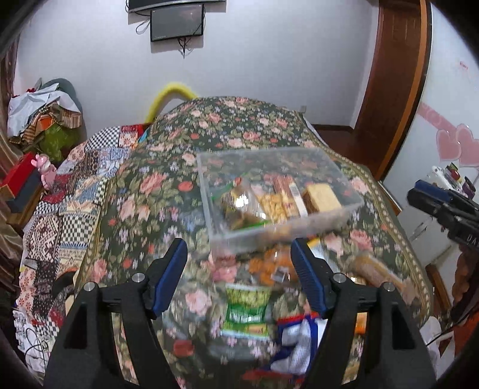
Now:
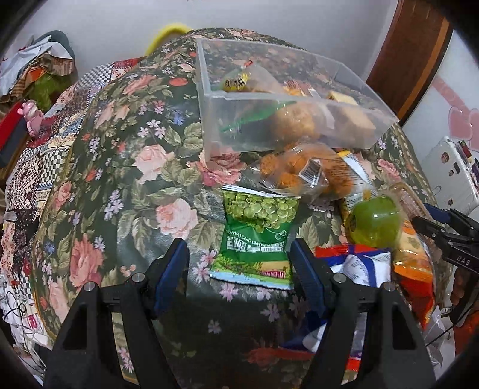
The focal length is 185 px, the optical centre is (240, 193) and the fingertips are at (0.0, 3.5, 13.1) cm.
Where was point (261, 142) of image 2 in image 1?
[250, 248]
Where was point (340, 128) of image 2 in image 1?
[312, 224]
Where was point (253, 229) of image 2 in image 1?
[244, 308]
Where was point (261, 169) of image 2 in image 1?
[249, 268]
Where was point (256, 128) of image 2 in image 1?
[246, 239]
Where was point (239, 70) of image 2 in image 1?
[232, 187]
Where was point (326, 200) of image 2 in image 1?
[295, 284]
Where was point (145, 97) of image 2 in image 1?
[161, 201]
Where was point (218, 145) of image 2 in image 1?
[221, 249]
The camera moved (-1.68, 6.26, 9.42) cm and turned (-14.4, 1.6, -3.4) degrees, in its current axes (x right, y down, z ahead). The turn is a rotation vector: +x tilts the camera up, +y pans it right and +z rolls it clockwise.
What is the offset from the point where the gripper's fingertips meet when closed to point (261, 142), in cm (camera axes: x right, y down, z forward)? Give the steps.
Match in image 1: (250, 248)
Lens distortion: too large to triangulate
Depth by eye: about 17.4 cm
Right of the camera: about 2.1 cm
Down from the camera: about -5.0 cm
Offset = (right, down, depth) - fingertips = (2.1, -5.0, 17.4) - (0.0, 3.5, 13.1) = (2.1, -8.5, 4.3) cm
If I closed now, would that point be between the fingertips? no
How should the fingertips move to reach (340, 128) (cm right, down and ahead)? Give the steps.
Match in image 1: (312, 224)
Lens distortion: too large to triangulate
Depth by eye: about 17.5 cm
Right of the camera: about 11.2 cm
Down from the camera: about -7.3 cm
Offset = (right, down, depth) - fingertips = (11.2, -7.3, 17.5) - (0.0, 3.5, 13.1) = (11.2, -10.8, 4.4) cm
If I closed now, would that point be between the fingertips? no
